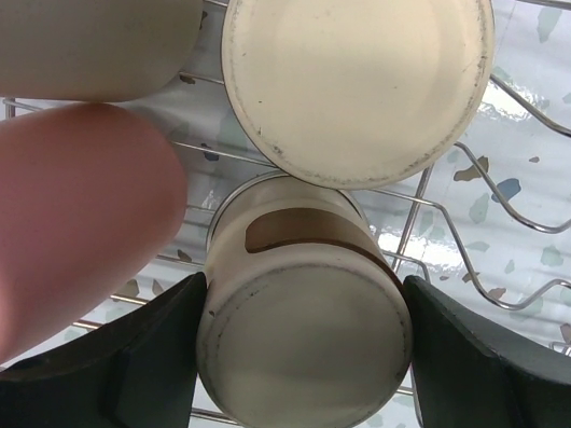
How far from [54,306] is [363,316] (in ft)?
0.280

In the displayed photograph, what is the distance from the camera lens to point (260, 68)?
101mm

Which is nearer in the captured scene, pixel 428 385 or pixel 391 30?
pixel 391 30

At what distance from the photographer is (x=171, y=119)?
21.9cm

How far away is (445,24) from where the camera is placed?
9.4 cm

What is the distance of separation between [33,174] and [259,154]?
0.117m

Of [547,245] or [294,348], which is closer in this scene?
[294,348]

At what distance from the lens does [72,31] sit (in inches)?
4.25

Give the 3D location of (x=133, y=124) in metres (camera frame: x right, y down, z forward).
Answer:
(-0.063, -0.037, 0.181)

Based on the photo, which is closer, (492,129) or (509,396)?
(509,396)

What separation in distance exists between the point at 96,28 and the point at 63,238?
5.7cm

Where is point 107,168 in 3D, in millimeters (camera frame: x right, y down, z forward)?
(-60, -15, 148)

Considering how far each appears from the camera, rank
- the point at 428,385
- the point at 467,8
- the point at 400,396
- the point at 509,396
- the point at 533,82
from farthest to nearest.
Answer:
the point at 400,396 > the point at 533,82 > the point at 428,385 > the point at 467,8 > the point at 509,396

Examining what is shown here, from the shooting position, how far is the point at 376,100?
0.329 ft

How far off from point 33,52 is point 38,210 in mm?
39

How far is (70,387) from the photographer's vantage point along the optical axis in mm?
64

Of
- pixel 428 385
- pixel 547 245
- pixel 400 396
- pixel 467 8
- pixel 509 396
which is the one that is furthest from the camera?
pixel 400 396

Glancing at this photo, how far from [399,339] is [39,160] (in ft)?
0.382

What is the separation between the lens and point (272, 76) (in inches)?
3.97

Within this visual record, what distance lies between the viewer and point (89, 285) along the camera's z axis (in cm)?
13.1

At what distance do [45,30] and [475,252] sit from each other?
218 millimetres

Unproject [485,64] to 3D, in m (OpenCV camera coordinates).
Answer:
(0.047, -0.035, 0.097)

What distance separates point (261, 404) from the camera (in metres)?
0.128
